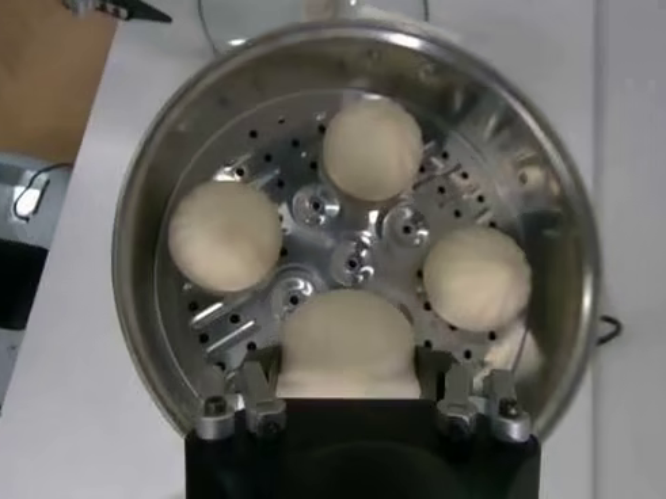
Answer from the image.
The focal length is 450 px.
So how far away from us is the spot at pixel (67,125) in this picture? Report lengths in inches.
47.0 in.
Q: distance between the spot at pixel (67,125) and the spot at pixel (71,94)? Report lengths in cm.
9.5 cm.
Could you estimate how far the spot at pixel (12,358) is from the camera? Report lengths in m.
0.851 m.
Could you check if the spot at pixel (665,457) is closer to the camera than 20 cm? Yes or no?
No.
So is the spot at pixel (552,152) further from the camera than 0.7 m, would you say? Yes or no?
No.
